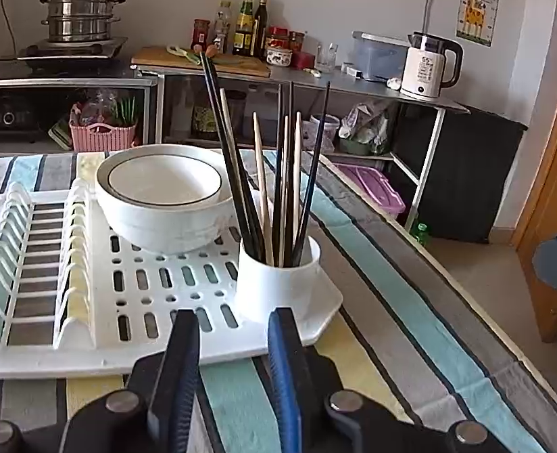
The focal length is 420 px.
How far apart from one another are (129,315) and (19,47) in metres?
1.52

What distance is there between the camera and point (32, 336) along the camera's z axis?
26.3 centimetres

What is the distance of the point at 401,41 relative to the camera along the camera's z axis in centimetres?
138.2

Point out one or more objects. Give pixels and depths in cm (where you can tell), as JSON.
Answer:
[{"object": "counter", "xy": [303, 79]}, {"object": "white cup", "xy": [278, 284], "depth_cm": 30.3}, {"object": "white dish rack", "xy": [34, 344], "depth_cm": 25.7}]

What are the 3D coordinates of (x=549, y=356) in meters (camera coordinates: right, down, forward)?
(1.043, 0.492, 1.283)

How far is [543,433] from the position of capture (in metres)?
0.27

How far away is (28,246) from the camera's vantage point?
35.3 centimetres

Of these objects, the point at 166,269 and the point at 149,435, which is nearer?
the point at 149,435

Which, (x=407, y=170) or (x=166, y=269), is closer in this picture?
(x=166, y=269)

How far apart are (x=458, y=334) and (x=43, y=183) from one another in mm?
507

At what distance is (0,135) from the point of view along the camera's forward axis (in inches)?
44.24

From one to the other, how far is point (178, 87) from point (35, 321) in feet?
4.07

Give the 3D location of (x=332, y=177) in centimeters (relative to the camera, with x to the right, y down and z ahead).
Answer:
(8.2, -7.4, 62.5)

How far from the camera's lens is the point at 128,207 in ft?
1.06

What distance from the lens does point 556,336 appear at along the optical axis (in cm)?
135.3

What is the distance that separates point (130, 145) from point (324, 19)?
0.89 metres

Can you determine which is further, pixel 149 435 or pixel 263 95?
pixel 263 95

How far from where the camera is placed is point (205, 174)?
0.41 metres
